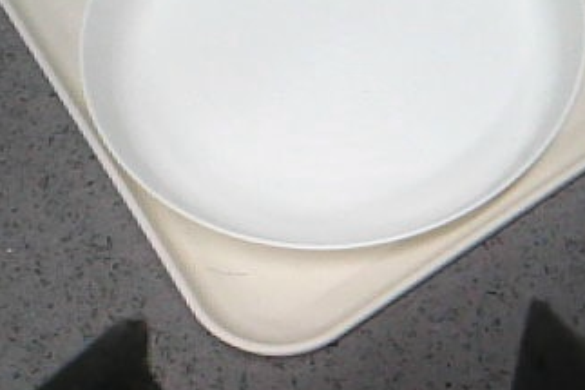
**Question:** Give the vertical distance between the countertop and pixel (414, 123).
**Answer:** 0 mm

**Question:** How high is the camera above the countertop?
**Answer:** 275 mm

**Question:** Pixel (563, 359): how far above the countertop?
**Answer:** 171 mm

